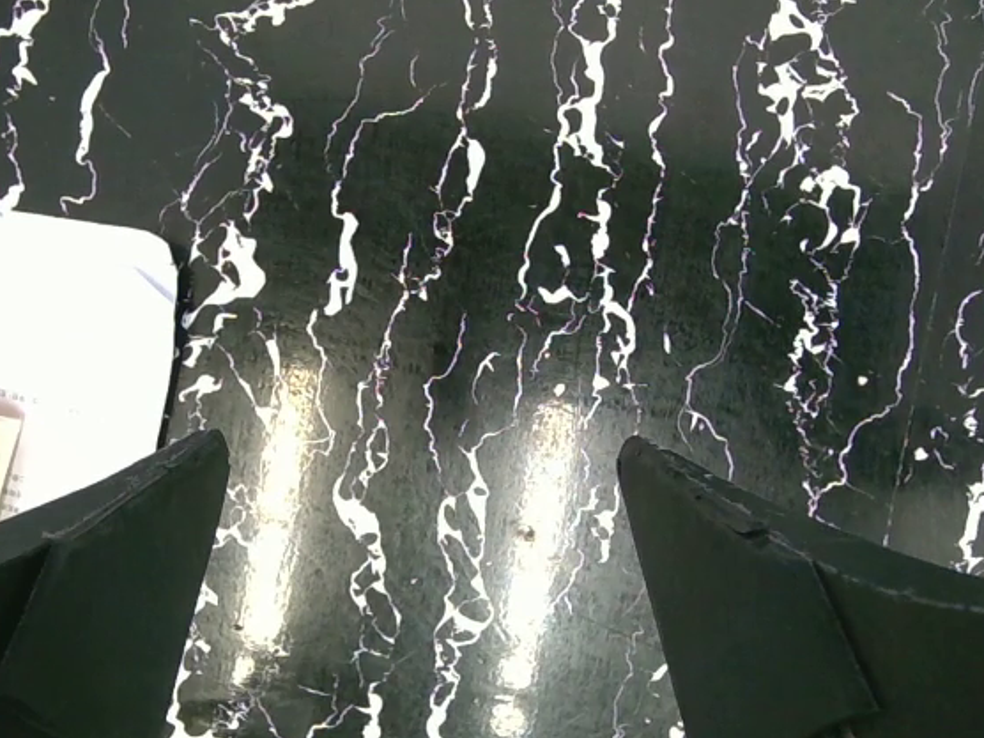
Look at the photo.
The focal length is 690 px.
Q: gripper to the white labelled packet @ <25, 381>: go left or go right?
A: Left.
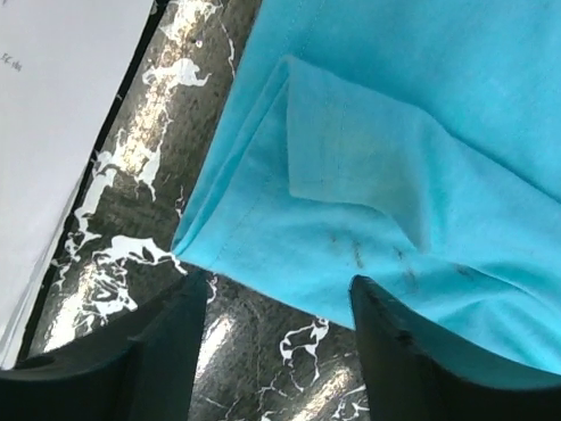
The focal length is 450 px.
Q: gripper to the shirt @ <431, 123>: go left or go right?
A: Right.
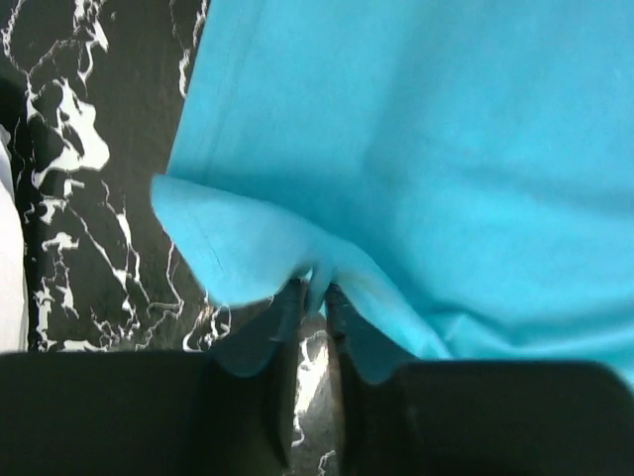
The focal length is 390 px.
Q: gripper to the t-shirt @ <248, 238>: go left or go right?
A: Left.
